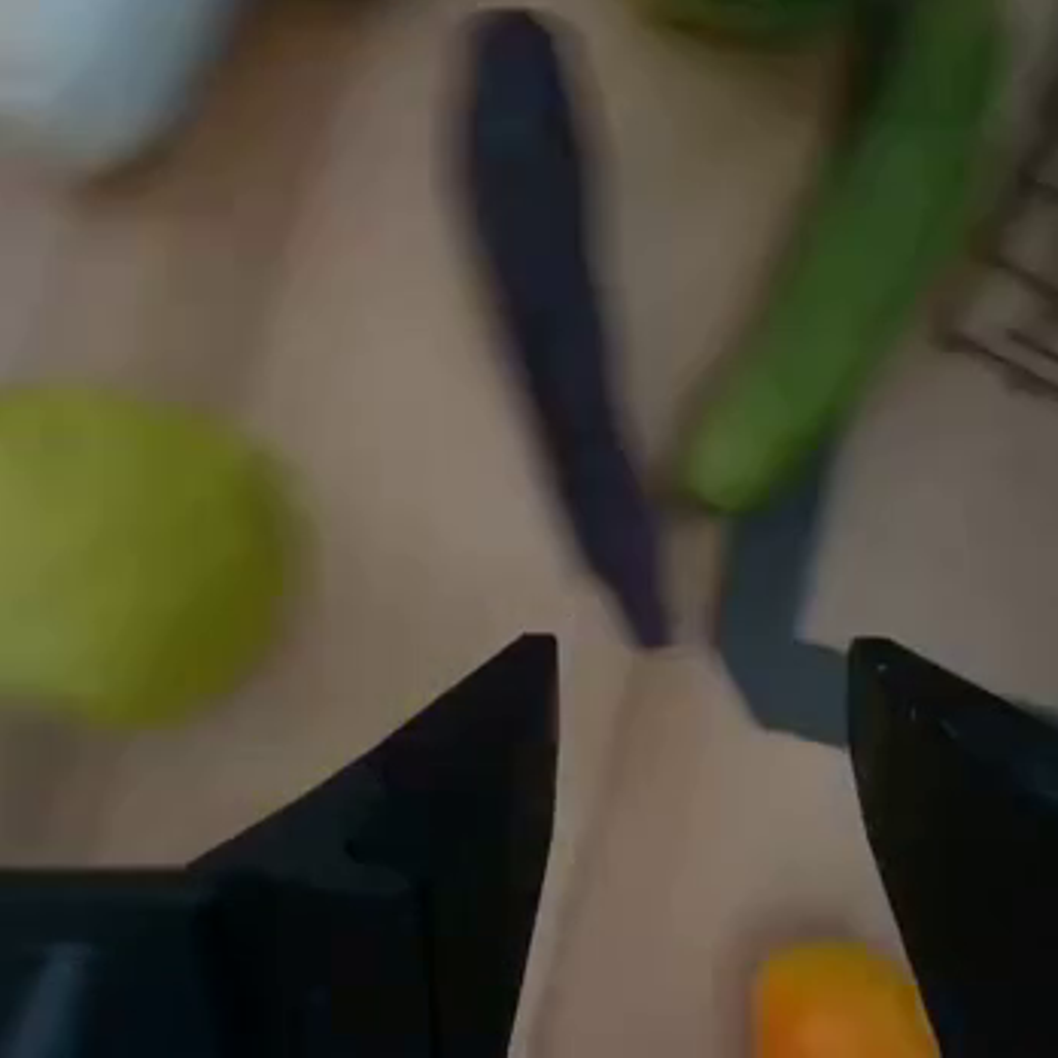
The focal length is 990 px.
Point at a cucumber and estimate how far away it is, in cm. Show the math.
Location: (889, 220)
Edges: (802, 219), (931, 282)
Apparent span = √((931 - 802)² + (282 - 219)²) = 144 px
Real span ≈ 3.7 cm
Distance from the camera = focal length · real span / apparent span = 990 · 3.7 / 144 = 25.4 cm
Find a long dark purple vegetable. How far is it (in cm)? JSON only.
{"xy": [524, 159], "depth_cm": 23.9}
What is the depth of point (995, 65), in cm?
26.1
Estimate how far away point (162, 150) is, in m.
0.253
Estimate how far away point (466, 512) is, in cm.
25.7
